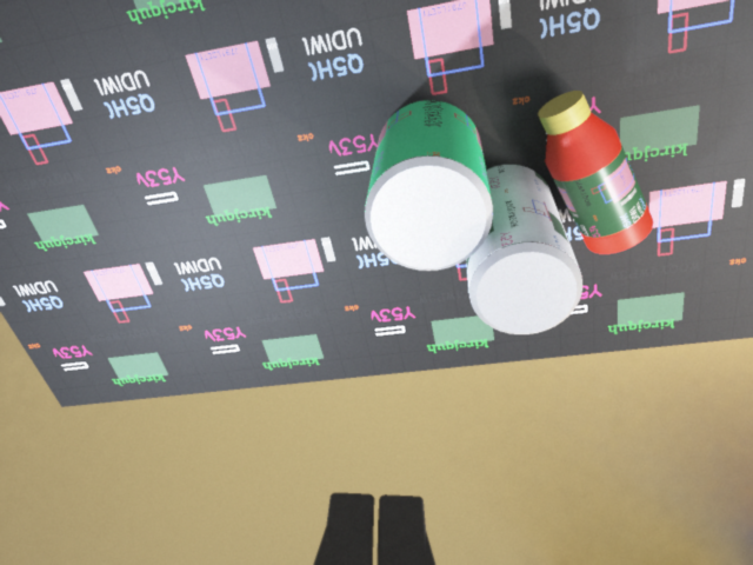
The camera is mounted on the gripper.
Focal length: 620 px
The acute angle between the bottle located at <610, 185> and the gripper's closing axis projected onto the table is 56 deg.
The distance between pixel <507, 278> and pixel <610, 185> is 11 centimetres.
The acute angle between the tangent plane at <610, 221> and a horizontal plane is 7 deg.
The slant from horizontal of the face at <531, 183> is 90 deg.
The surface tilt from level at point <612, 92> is 0 deg.
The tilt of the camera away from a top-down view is 34 deg.
